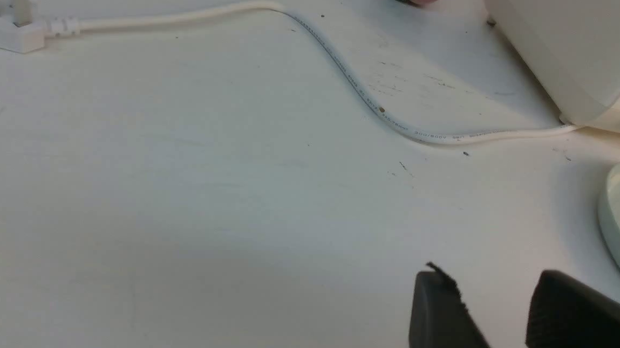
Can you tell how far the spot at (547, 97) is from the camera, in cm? ~43.3 centimetres
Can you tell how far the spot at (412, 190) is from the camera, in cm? ~28.5 centimetres
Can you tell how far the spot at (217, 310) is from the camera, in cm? ~19.3 centimetres
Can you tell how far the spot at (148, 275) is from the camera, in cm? ~19.4 centimetres
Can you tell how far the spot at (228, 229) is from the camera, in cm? ~22.3 centimetres
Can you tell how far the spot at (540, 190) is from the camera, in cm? ~33.0 centimetres
